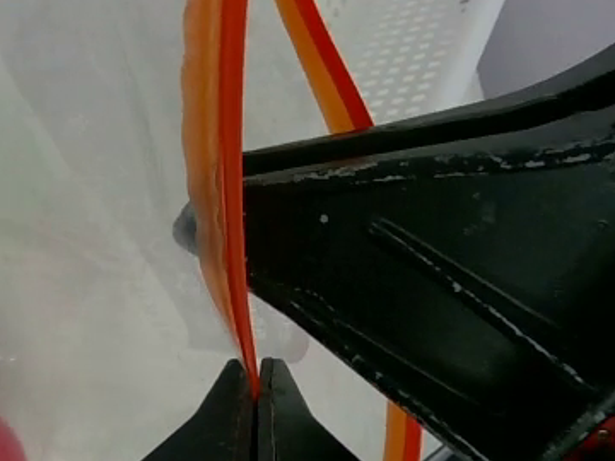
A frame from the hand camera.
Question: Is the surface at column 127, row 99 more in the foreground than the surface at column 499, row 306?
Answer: No.

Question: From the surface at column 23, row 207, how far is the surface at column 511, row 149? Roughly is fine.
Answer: 281 millimeters.

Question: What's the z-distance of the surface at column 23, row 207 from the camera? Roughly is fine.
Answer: 331 millimeters.

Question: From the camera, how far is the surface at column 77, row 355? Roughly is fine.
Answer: 344 millimeters.

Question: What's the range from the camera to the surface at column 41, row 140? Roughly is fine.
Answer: 342 millimeters.

